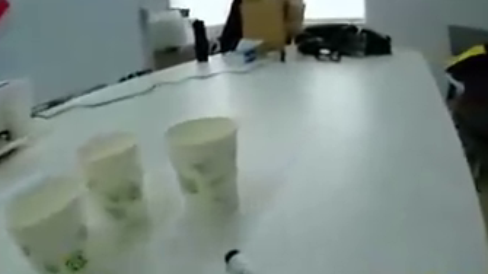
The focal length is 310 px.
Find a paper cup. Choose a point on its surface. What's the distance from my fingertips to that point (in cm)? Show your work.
Where the fingertips would meet: pixel (251, 262), depth ≈ 12.4 cm
Paper cup: pixel (188, 146), depth ≈ 25.7 cm
Ahead = object depth - fingertip depth = 25.7 - 12.4 = 13.3 cm
Right of the fingertips ≈ -5.6 cm
Down from the fingertips ≈ -4.8 cm
Straight-line distance = √(ahead² + right² + down²) = √(13.3² + (-5.6)² + (-4.8)²) = 15.2 cm
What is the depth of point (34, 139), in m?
0.607
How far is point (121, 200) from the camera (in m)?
0.270
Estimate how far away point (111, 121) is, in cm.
65.9
